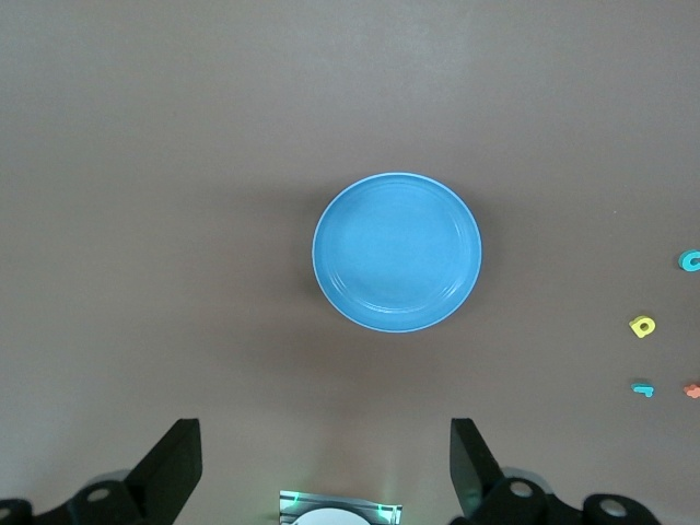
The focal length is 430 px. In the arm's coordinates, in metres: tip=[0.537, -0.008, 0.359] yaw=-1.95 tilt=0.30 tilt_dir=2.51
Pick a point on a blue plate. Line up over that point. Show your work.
Blue plate: at (397, 240)
Going straight down, the gripper lands at: (366, 207)
Offset right in the picture ≈ 0.036 m
Offset up in the picture ≈ -0.041 m
Picture right, in the arm's axes = (cos(yaw), sin(yaw)) = (cos(-1.95), sin(-1.95)) = (-0.370, -0.929)
Picture up, in the arm's axes = (-sin(yaw), cos(yaw)) = (0.929, -0.370)
Move = offset right × picture right + offset up × picture up = 0.036 × (-0.370, -0.929) + (-0.041) × (0.929, -0.370) = (-0.051, -0.018) m
New position = tip + move = (0.537, -0.008) + (-0.051, -0.018) = (0.486, -0.026) m
Length of the move = √((-0.051)² + (-0.018)²) = 0.054 m
Lined up before moving (within 0.02 m)? 0.054 ≥ 0.02, so no
